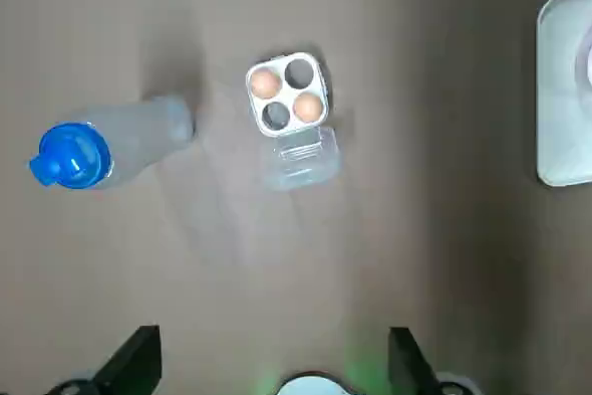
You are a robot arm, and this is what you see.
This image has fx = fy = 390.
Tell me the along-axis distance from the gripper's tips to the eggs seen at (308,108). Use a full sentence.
Moving straight along its axis, the tool tip reaches the level of the eggs seen at (308,108) after 0.397 meters.
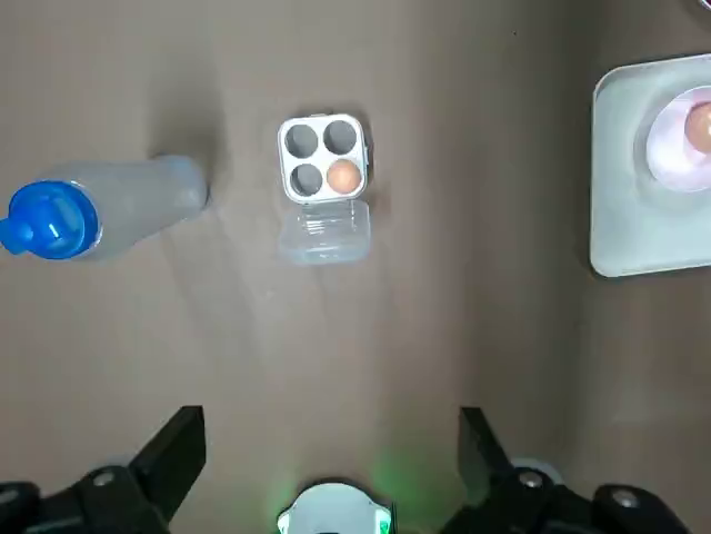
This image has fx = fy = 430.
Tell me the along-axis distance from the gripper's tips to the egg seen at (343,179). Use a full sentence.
Moving straight along its axis, the tool tip reaches the level of the egg seen at (343,179) after 0.381 meters.
